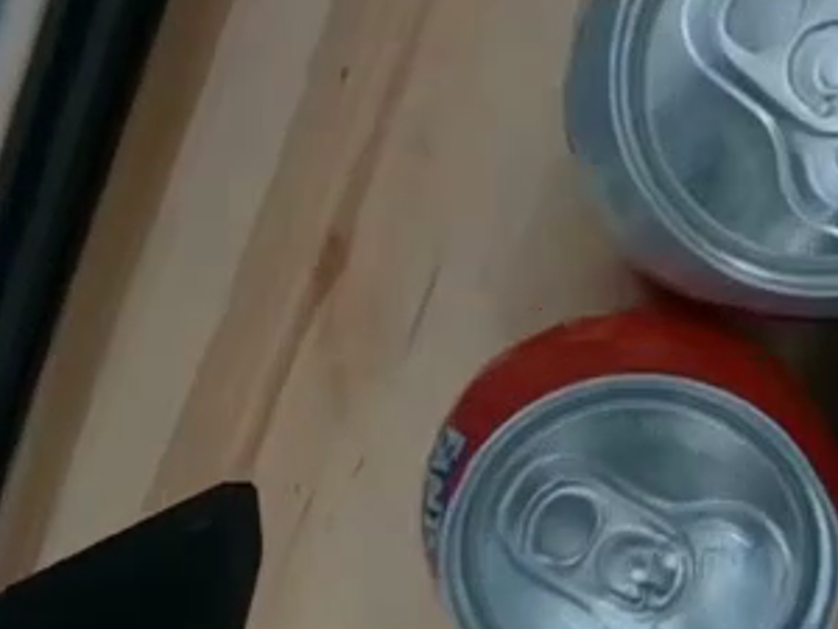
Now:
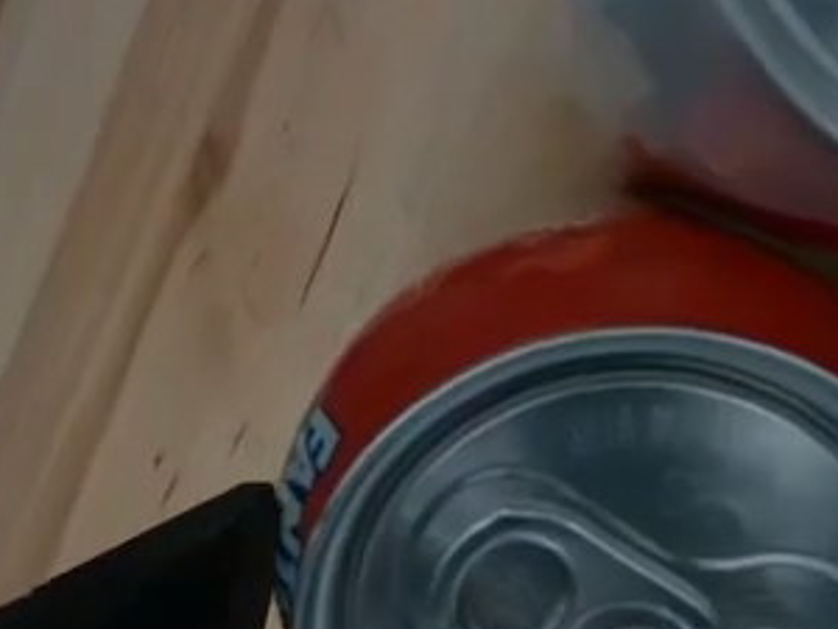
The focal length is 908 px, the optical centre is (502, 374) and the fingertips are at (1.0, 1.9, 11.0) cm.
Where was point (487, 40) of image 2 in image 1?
[532, 165]
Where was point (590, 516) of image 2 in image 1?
[609, 480]
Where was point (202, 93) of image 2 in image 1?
[328, 203]
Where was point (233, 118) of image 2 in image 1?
[349, 222]
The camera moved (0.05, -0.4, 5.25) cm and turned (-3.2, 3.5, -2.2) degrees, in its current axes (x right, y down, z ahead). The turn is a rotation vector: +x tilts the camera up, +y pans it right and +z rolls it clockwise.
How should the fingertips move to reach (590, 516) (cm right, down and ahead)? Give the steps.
Same point in image 1: (609, 480)
Lens distortion: small
With the camera's turn undone = (609, 480) rotated by (3.2, -3.5, 2.2) degrees = (550, 431)
Parallax in y = 431 - 516 = -85 px
Pixels from centre = 431 - 374 = 57 px
Depth = (focal length * move down - pixels from centre * move ahead) / parallax = (908 * (-0.4) - 57 * 5.25) / (-85) = (-363.2 - 299.25) / (-85) = -662.45 / (-85) = 7.8 cm
Right of the camera = (x - centre x) * depth / focal length = (590 - 502) * 7.8 / 908 = 0.8 cm
Down from the camera = (y - centre y) * depth / focal length = (516 - 374) * 7.8 / 908 = 1.2 cm
Offset = (right, down, depth) - fingertips = (0.8, 1.2, 7.8) - (1.0, 1.9, 11.0) = (-0.2, -0.7, -3.2) cm
Between the fingers? maybe
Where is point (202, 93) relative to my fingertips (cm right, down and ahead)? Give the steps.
Same point in image 1: (328, 203)
Lens distortion: small
With the camera's turn undone = (328, 203) rotated by (3.2, -3.5, 2.2) degrees = (275, 139)
Parallax in x = 275 - 202 = 73 px
Pixels from centre = 275 - 502 = -227 px
Depth = (focal length * move right - pixels from centre * move ahead) / parallax = (908 * 0.05 - (-227) * 5.25) / 73 = (45.4 - (-1191.75)) / 73 = 1237.15 / 73 = 16.9 cm
Right of the camera = (x - centre x) * depth / focal length = (202 - 502) * 16.9 / 908 = -5.6 cm
Down from the camera = (y - centre y) * depth / focal length = (93 - 374) * 16.9 / 908 = -5.2 cm
Offset = (right, down, depth) - fingertips = (-5.6, -5.2, 16.9) - (1.0, 1.9, 11.0) = (-6.6, -7.1, 5.9) cm
Between the fingers? no
